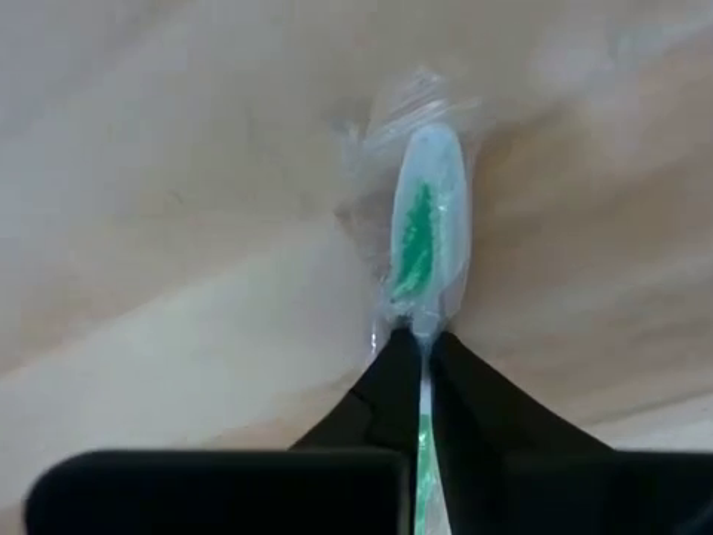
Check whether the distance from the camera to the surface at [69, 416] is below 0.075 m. No
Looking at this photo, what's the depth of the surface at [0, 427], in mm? Roughly 150 mm
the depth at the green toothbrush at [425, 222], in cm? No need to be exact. Roughly 9 cm
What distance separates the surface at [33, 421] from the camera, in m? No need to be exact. Roughly 0.15 m
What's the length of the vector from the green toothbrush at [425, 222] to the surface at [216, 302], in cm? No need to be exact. Roughly 5 cm
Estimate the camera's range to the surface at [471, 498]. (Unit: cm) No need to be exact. Roughly 7 cm
